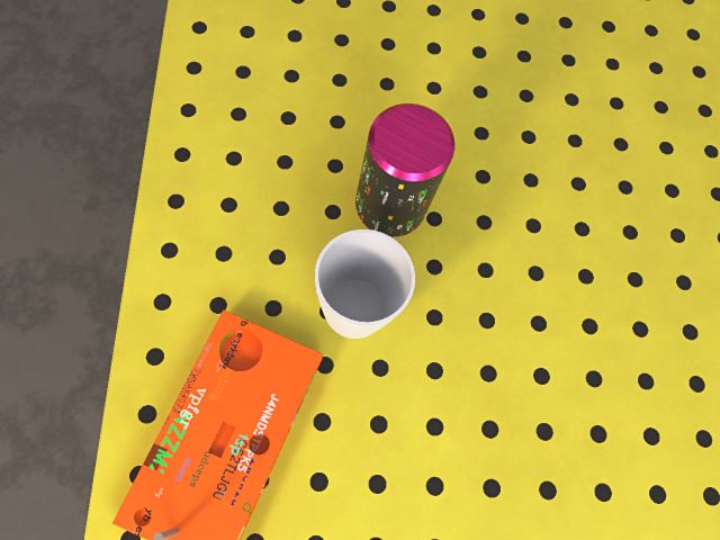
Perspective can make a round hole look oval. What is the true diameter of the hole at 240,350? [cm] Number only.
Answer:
3
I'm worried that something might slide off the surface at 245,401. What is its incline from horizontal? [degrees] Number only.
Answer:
0
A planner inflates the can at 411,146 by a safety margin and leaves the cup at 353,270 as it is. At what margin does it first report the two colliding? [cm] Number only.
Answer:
3
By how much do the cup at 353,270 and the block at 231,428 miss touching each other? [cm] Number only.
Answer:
2
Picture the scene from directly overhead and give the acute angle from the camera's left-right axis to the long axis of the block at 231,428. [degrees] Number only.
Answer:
67
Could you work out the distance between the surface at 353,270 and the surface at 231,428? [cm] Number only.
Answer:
16
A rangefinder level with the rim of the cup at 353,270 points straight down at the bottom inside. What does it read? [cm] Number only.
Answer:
9
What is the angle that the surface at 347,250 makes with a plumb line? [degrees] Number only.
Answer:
6
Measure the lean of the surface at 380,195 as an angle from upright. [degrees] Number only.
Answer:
0
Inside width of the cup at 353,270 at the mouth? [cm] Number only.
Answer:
7
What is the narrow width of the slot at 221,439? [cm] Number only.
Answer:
1
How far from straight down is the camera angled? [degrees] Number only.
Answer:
19
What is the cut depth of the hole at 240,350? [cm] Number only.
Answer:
1
